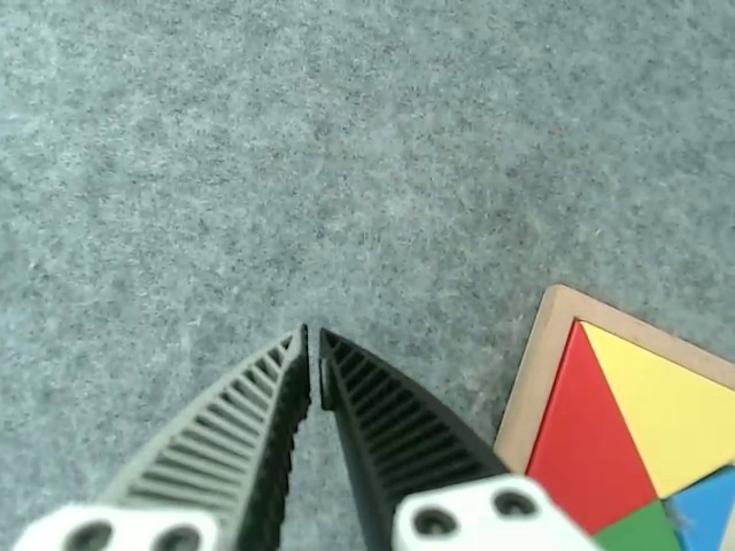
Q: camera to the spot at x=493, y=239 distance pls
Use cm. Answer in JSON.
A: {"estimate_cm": 20.4}
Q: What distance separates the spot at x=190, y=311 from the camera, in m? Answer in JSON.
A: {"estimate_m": 0.180}
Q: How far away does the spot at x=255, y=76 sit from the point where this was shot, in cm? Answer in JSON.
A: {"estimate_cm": 20.5}
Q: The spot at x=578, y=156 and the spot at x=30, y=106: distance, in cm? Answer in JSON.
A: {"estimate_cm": 21.4}
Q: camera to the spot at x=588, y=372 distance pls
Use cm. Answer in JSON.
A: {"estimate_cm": 18.9}
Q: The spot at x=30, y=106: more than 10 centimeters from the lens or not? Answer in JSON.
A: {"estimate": true}
